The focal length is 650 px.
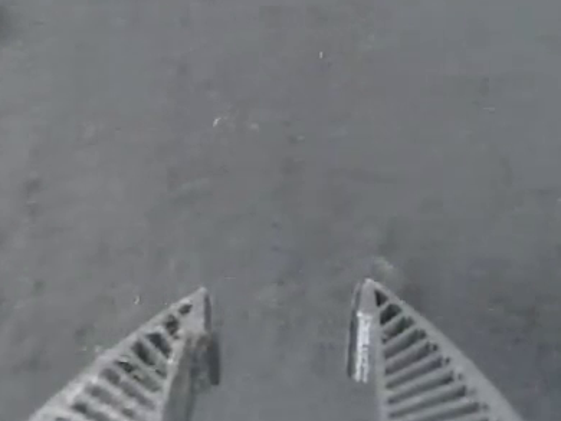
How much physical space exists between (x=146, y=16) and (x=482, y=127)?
0.429 feet

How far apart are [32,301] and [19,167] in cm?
5.0

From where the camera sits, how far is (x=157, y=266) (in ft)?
0.68

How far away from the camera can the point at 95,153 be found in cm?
22.6

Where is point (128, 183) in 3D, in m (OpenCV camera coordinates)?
(-0.051, -0.009, 0.220)

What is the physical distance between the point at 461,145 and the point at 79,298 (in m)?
0.13

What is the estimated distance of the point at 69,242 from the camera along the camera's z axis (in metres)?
0.21

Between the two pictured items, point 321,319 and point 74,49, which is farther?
point 74,49

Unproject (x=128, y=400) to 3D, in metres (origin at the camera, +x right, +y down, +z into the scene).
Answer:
(-0.024, 0.029, 0.101)

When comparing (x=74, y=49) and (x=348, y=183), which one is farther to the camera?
(x=74, y=49)

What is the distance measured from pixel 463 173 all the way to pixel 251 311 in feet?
0.27

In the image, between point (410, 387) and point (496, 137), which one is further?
point (496, 137)

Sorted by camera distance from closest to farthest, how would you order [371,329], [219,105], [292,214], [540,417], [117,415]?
[117,415], [371,329], [540,417], [292,214], [219,105]

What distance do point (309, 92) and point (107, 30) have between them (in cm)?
8.3

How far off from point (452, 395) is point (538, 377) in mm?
92

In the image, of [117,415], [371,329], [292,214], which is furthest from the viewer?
[292,214]

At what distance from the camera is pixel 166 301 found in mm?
201

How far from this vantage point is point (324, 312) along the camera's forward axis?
0.20 metres

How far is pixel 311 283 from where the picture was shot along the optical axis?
0.20 meters

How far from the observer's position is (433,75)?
22.8 cm

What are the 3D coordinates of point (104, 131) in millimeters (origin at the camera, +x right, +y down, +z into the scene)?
(-62, -28, 230)

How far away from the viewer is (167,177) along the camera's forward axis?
22.0 cm

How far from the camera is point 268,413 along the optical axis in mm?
184
